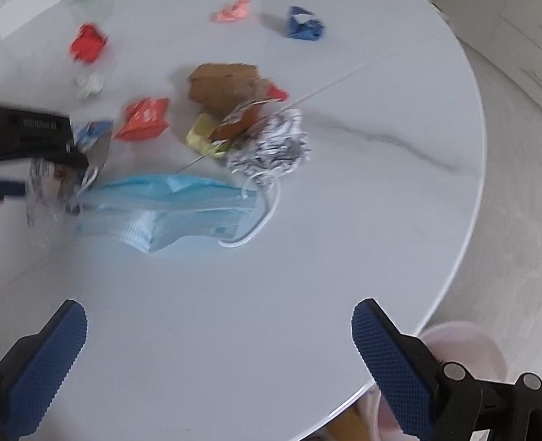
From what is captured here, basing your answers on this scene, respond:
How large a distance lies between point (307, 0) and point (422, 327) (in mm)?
458

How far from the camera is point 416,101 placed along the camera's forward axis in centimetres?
31.5

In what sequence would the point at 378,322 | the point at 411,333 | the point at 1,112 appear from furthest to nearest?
1. the point at 411,333
2. the point at 1,112
3. the point at 378,322

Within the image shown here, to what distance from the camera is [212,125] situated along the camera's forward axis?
28.0cm

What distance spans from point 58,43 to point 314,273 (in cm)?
57.1

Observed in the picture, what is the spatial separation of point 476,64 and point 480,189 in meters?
1.723

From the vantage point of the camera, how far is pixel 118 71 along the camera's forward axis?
0.362 metres

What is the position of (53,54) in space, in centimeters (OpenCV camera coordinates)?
(-36.1, -28.8, 40.8)

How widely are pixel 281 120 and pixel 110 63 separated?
0.987ft

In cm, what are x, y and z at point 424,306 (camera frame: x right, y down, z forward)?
(12.3, 6.7, 22.9)

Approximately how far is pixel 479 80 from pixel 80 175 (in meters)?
1.866

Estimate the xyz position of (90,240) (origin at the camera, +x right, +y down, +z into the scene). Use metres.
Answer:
(-0.162, 0.019, 0.260)

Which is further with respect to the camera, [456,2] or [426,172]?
[456,2]

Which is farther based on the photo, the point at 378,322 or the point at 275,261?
the point at 275,261

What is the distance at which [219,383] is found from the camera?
0.211 m

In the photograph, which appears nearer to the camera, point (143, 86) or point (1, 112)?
point (1, 112)

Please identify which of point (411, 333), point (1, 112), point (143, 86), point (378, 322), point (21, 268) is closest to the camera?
point (378, 322)

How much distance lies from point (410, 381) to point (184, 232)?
0.188 meters

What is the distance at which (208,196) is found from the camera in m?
0.239

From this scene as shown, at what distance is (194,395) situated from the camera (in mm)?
207

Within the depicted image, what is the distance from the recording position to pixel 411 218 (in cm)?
25.9

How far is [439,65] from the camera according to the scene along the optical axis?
34.3cm

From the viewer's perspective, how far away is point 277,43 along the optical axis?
0.363 meters
